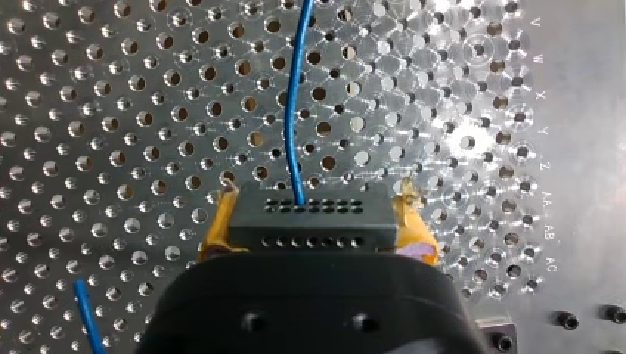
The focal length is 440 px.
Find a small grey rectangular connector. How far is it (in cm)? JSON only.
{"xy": [344, 220], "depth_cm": 11.2}
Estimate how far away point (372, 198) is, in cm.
12.1
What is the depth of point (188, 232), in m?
0.263
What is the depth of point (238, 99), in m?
0.249
